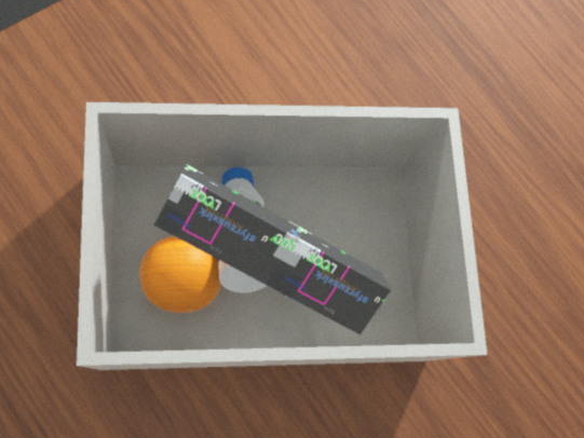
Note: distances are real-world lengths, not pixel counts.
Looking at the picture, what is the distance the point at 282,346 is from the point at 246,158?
0.588ft

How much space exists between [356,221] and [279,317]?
0.401ft

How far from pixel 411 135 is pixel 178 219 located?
22.9 centimetres

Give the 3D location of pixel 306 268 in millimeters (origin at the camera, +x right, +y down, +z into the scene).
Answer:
(10, 36, 453)

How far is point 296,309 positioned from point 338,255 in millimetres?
120

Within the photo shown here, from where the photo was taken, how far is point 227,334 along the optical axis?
0.553m

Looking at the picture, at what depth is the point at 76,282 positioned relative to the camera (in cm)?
54.6

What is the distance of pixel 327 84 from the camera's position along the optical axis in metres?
0.641

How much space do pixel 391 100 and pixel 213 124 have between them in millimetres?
227

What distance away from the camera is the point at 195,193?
432mm

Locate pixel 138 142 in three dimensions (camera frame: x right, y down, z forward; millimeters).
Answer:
(-134, -66, 529)

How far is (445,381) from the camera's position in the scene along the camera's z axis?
0.579m

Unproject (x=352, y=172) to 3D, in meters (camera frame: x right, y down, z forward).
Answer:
(0.060, -0.047, 0.616)

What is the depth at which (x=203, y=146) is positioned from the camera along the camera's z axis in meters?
0.544

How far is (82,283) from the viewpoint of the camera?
431 millimetres

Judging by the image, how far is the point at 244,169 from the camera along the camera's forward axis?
57.0 cm

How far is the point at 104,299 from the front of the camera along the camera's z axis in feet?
1.624
